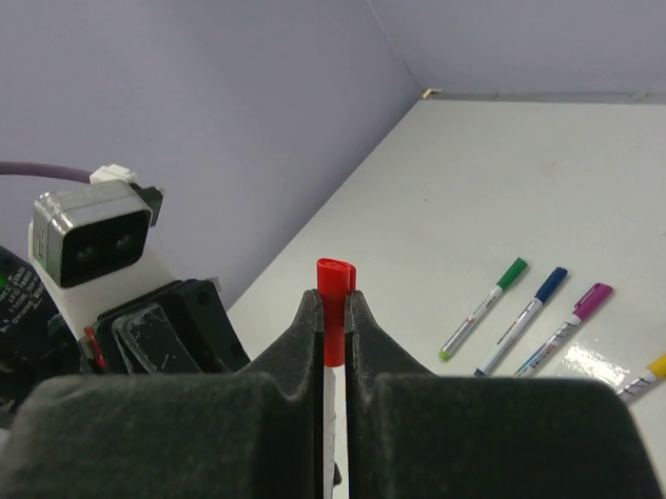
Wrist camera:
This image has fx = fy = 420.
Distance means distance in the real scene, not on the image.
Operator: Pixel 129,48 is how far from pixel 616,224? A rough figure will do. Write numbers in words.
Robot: sixty-nine centimetres
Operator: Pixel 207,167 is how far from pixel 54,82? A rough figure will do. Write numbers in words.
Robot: twenty-four centimetres
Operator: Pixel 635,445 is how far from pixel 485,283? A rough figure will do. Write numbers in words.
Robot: forty-six centimetres
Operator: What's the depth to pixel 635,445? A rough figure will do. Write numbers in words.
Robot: three centimetres
